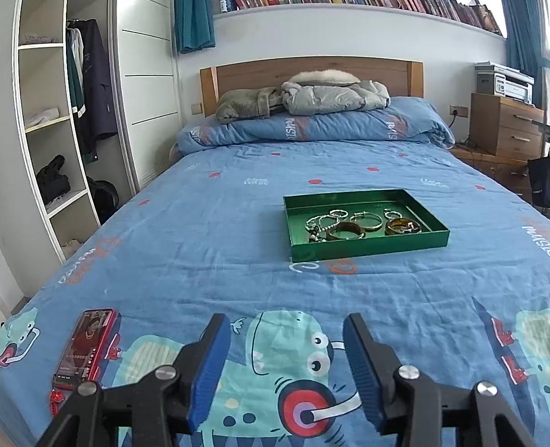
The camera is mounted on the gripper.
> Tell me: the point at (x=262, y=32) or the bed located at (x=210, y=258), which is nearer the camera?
Looks like the bed located at (x=210, y=258).
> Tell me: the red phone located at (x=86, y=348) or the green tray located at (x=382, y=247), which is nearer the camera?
Looks like the red phone.
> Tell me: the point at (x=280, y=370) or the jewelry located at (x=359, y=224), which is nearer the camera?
Looks like the point at (x=280, y=370).
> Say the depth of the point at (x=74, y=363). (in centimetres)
The point at (x=74, y=363) sits about 29.2 cm away.
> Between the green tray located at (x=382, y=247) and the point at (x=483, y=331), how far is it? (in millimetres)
I'd say 223 mm.
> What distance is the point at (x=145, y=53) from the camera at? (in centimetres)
That's 138.7 cm.
